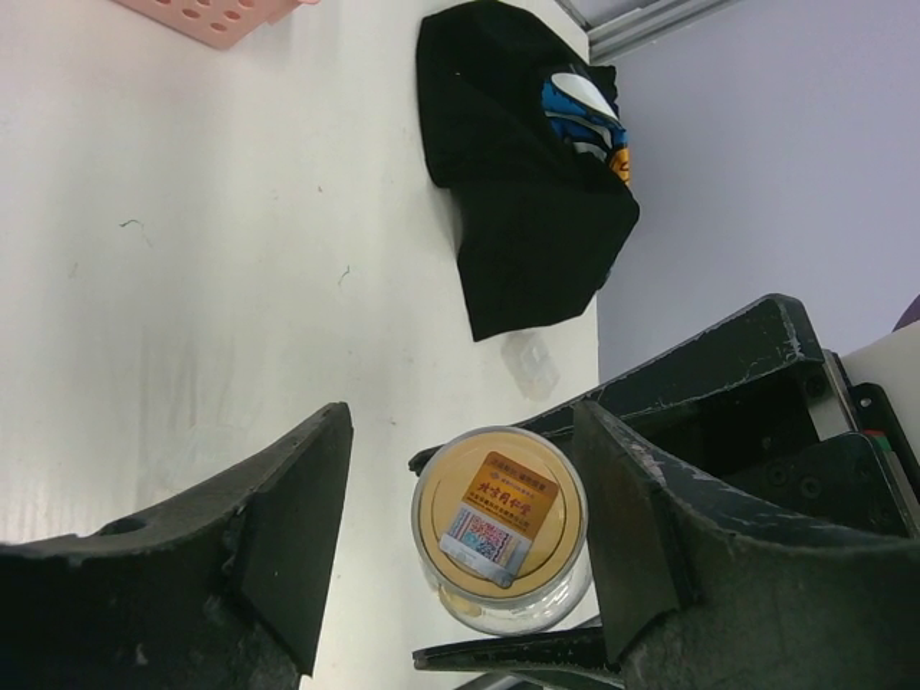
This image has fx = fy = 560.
What's the minimum gripper opening that fits around the container at (499, 506)? Answer in millimetres.

37

